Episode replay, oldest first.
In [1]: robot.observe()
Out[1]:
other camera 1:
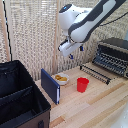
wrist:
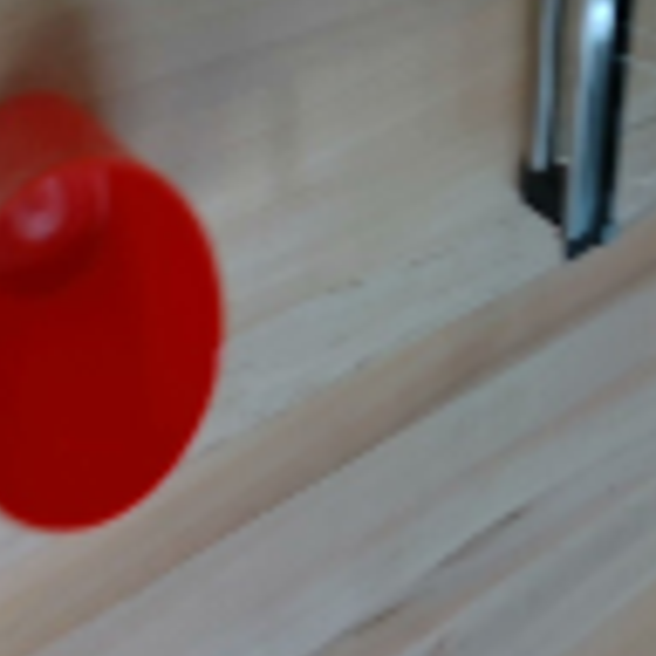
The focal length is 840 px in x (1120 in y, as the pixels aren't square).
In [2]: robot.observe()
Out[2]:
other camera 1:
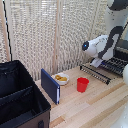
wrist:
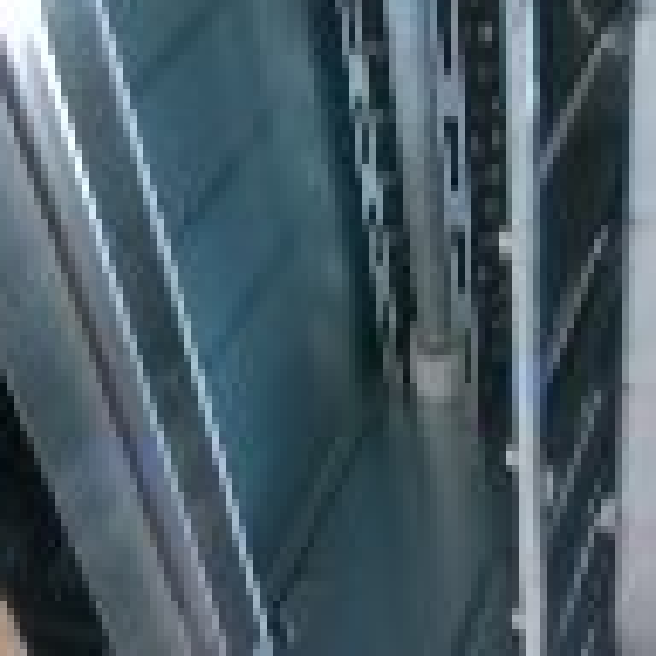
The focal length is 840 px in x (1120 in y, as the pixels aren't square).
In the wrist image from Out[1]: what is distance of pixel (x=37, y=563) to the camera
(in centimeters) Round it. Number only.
34
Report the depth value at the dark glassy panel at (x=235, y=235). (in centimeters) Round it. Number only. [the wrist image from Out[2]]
18
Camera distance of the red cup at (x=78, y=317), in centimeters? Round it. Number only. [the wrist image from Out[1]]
30
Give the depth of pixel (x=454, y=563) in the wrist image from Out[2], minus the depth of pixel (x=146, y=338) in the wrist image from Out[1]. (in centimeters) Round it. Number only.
-7
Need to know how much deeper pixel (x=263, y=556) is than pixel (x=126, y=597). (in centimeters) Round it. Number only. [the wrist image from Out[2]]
5
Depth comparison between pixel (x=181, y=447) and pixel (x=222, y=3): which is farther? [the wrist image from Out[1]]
pixel (x=222, y=3)
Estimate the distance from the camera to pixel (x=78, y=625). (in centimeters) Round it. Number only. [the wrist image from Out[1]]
36
